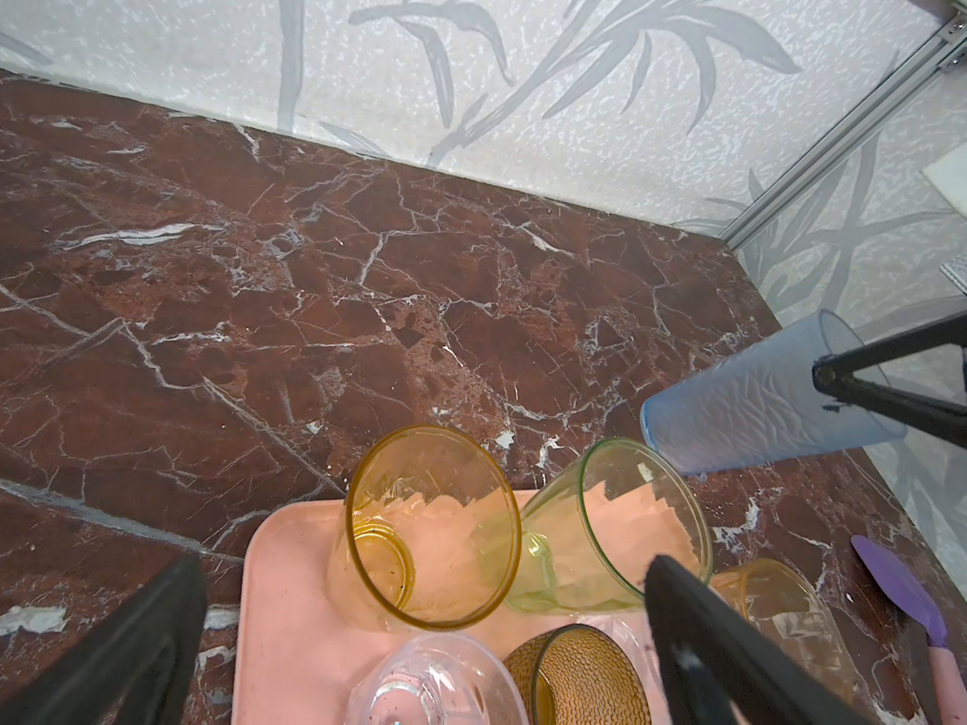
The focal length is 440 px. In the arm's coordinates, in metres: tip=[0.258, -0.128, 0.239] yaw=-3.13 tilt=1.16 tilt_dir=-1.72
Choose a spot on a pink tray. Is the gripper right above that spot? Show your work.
Pink tray: pixel (304, 658)
Spot straight below the gripper: (292, 664)
Error right in the image ≈ 0.006 m
Error up in the image ≈ 0.003 m
Image right, in the arm's axes = (cos(yaw), sin(yaw)) = (cos(-3.13), sin(-3.13)) = (-1.000, -0.012)
Image up, in the arm's axes = (-sin(yaw), cos(yaw)) = (0.012, -1.000)
Move = error right · image right + error up · image up = 0.006 · (-1.000, -0.012) + 0.003 · (0.012, -1.000) = (-0.006, -0.003) m
New position = tip + move = (0.258, -0.128) + (-0.006, -0.003) = (0.252, -0.131) m
Distance to move = √((-0.006)² + (-0.003)²) = 0.007 m
Lined up (within 0.02 m)? 0.007 < 0.02, so yes
